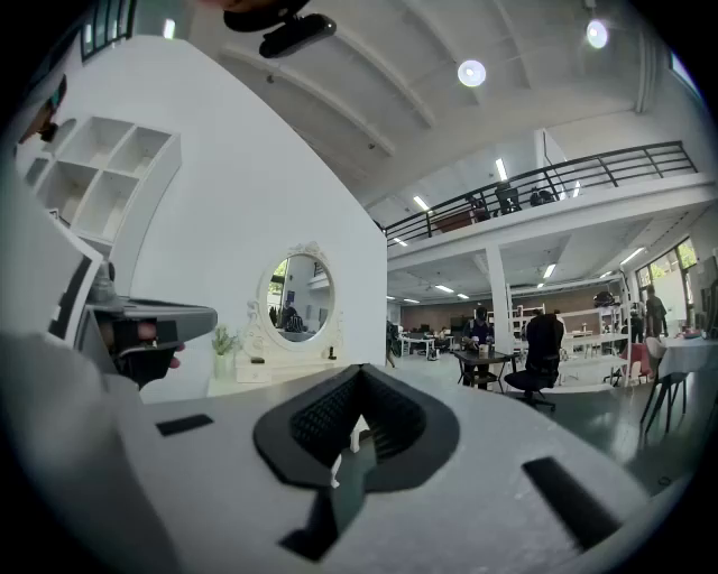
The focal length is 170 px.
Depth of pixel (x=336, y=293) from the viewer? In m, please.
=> 1.21 m
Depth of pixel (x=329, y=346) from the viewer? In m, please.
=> 1.10 m
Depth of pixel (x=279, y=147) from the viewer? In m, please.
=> 1.05 m
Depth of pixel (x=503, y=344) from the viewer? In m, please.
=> 2.06 m
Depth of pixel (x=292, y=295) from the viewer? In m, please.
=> 1.02 m
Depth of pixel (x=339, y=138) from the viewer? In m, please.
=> 3.80 m
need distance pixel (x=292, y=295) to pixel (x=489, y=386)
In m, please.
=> 3.07 m
